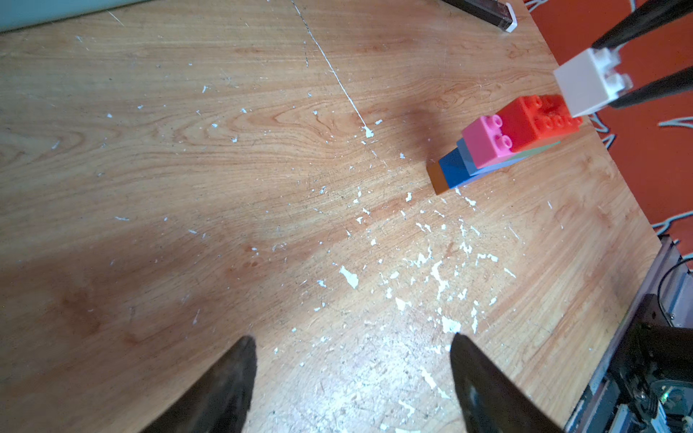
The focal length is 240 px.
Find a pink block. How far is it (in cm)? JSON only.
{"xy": [489, 146], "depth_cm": 18.0}
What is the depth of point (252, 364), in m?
0.094
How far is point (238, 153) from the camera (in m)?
0.197
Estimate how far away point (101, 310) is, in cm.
14.0
